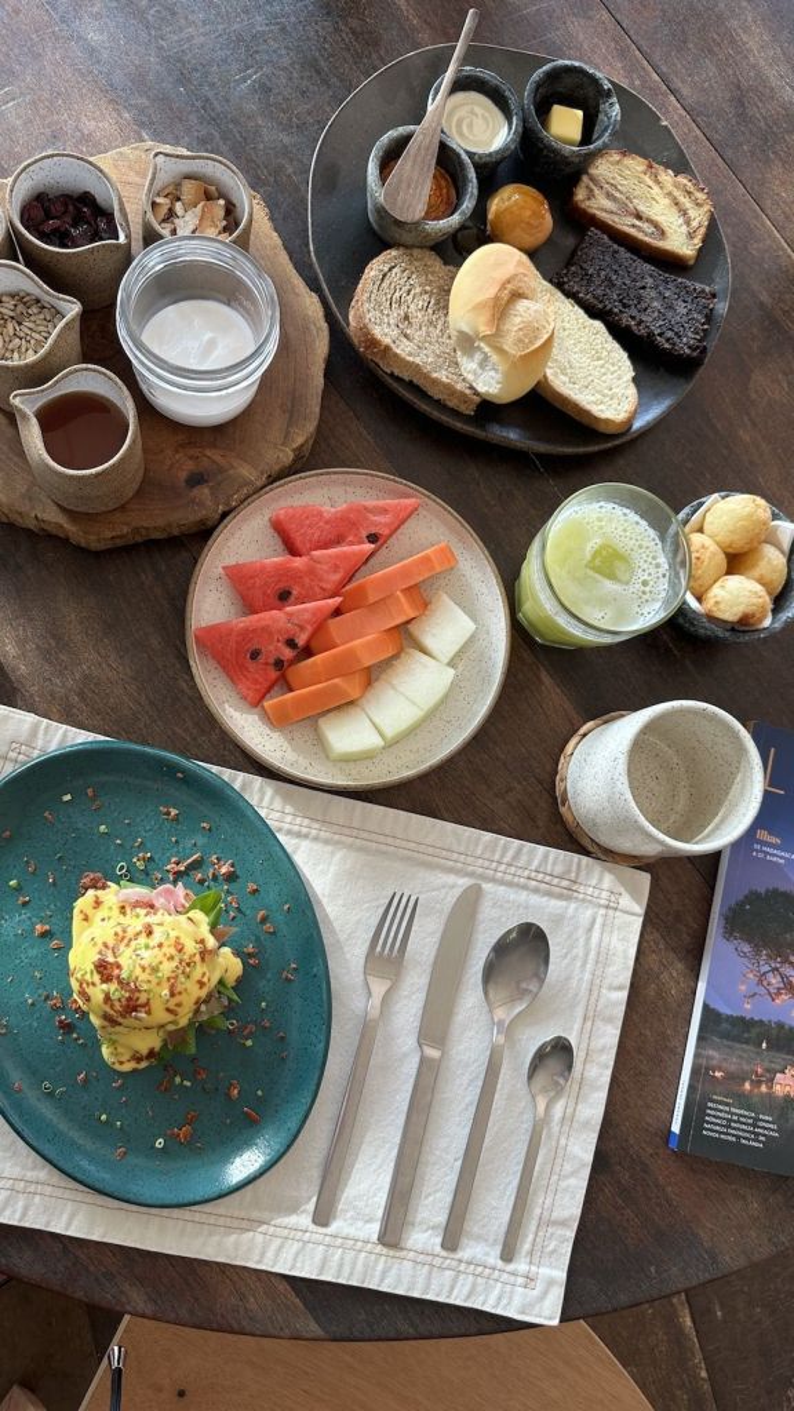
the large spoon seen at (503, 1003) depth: 78 cm
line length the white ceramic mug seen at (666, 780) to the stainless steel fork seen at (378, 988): 21 cm
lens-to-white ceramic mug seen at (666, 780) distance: 81 cm
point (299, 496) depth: 81 cm
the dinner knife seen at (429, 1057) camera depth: 77 cm
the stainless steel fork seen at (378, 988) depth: 78 cm
